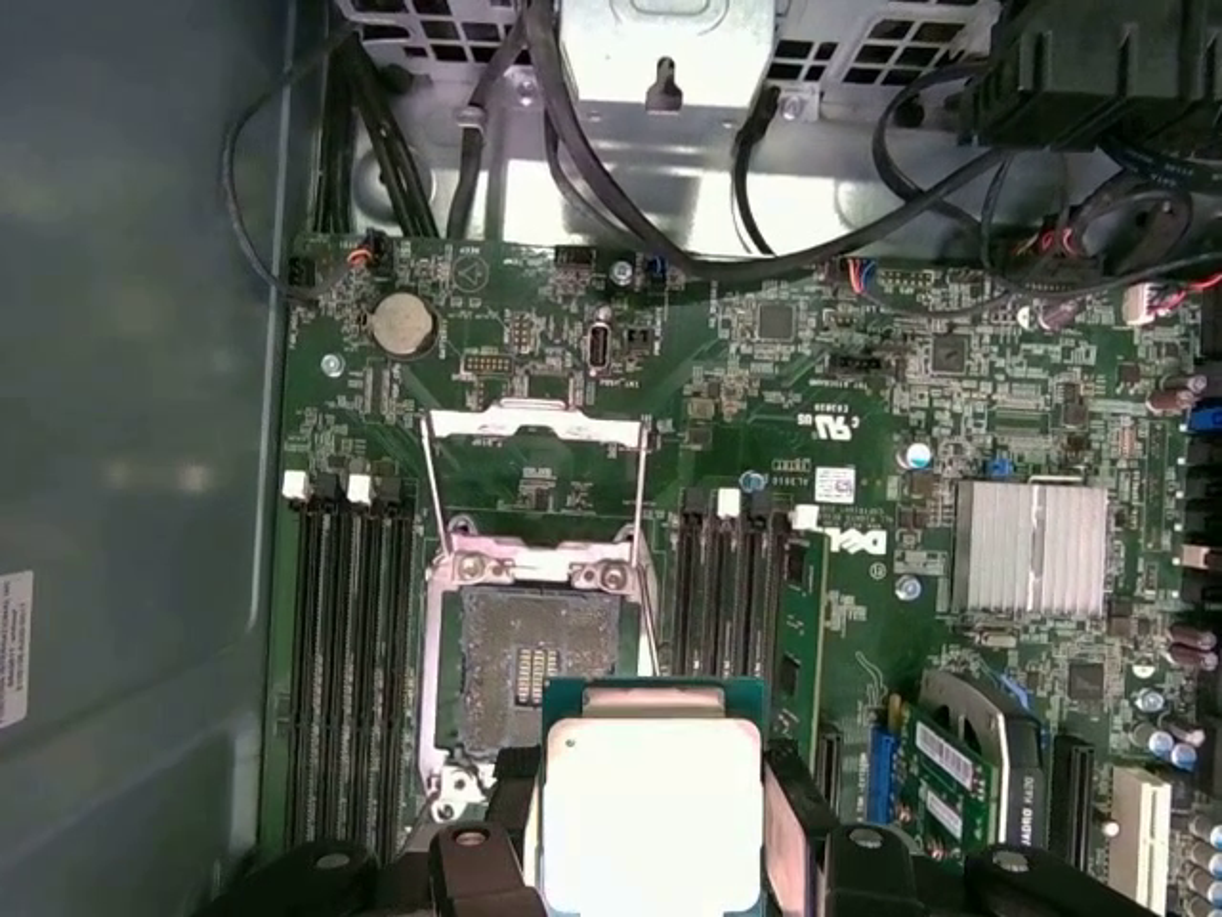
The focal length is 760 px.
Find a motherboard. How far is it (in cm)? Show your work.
Location: (566, 459)
Edge pixels: (276, 538), (1181, 595)
Apparent span = sqrt((1181 - 276)^2 + (595 - 538)^2) = 907 px
Physical span: about 30.1 cm
Depth = focal length * physical span / apparent span = 760 * 30.1 / 907 = 25.2 cm
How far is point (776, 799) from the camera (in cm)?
13.6
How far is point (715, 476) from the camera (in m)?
0.251
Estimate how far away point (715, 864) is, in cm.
14.6
